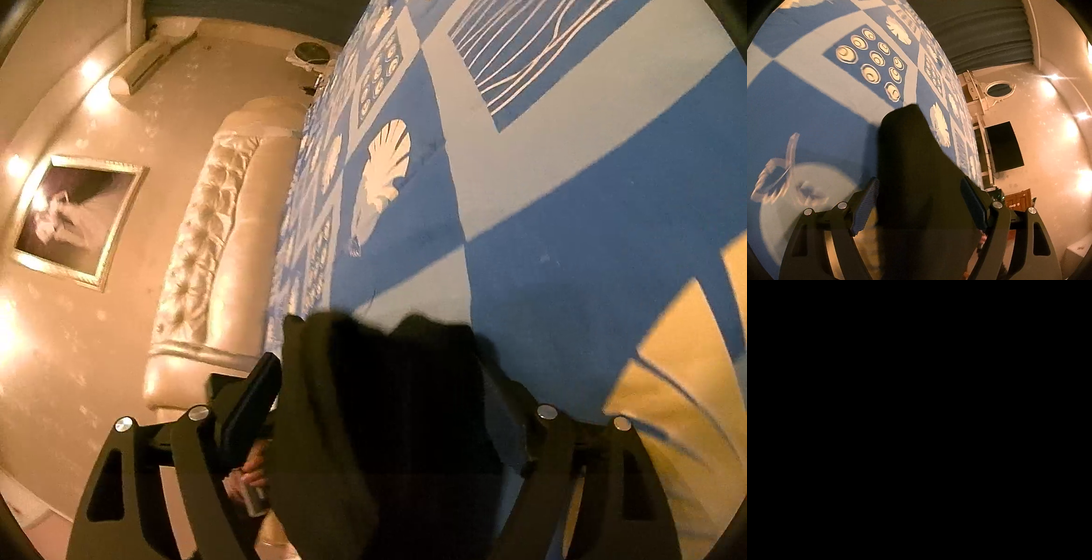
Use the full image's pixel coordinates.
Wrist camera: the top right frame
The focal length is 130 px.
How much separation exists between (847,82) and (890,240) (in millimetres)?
166

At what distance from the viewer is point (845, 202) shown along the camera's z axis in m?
0.071

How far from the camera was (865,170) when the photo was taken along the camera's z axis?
0.373 ft

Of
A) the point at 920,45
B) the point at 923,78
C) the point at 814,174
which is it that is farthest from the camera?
the point at 920,45

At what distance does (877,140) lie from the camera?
138 millimetres

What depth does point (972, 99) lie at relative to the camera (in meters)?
2.260

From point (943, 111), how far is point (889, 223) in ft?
1.195

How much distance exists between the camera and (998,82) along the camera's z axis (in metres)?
2.481

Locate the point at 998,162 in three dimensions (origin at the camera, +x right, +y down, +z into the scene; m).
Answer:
(1.189, 0.279, 1.729)

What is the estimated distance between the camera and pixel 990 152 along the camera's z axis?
1867 mm

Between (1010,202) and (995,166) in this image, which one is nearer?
(1010,202)

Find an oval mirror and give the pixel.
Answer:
[999, 89]

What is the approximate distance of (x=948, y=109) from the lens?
48.1cm

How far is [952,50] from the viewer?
7.372 ft

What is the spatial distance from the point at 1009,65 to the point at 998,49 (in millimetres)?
681

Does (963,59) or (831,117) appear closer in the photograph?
(831,117)

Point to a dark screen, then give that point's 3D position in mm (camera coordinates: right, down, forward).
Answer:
[1003,148], at (1308, 67, 1775)

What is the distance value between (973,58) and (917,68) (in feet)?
9.732

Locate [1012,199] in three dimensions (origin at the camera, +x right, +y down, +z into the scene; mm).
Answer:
(1171, 703, 1270)
